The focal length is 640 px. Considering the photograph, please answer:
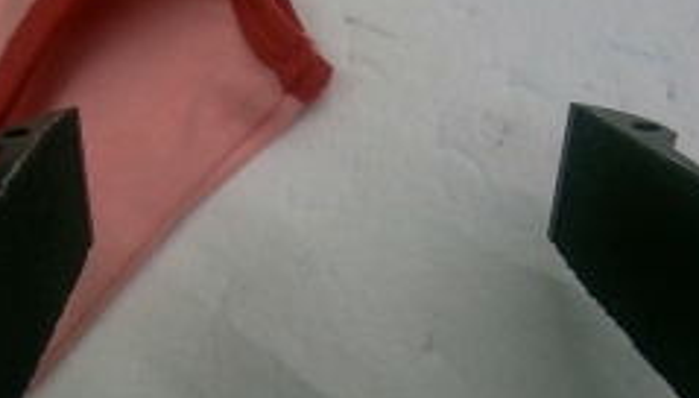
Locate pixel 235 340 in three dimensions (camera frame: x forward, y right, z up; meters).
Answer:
(0.114, -0.021, -0.025)

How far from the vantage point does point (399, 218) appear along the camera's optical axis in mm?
121

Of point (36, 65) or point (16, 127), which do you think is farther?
point (36, 65)

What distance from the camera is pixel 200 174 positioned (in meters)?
0.132

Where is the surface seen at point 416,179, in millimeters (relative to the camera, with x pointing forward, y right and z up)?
(125, 12, 4)

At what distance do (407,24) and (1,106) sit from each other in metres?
0.089

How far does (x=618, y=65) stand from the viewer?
5.12 inches

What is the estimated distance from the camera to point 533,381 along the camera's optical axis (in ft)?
0.342

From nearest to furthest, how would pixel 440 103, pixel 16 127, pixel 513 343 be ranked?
1. pixel 16 127
2. pixel 513 343
3. pixel 440 103

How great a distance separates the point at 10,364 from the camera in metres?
0.069

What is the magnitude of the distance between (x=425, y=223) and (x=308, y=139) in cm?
3.1

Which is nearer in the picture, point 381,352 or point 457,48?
point 381,352

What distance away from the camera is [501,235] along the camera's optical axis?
11.7cm

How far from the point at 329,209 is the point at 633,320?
2.25 inches

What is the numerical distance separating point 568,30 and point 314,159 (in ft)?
0.193

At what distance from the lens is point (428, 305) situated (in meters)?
0.113

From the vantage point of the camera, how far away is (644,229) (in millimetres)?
80

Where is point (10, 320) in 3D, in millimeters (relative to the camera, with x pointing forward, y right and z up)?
(69, -39, -14)

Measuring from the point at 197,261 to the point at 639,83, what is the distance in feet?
0.298

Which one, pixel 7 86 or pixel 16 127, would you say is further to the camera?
pixel 7 86

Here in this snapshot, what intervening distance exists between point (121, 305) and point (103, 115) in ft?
0.154

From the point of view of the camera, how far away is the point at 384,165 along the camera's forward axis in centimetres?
12.7

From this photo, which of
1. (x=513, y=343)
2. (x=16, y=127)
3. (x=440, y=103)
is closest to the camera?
(x=16, y=127)
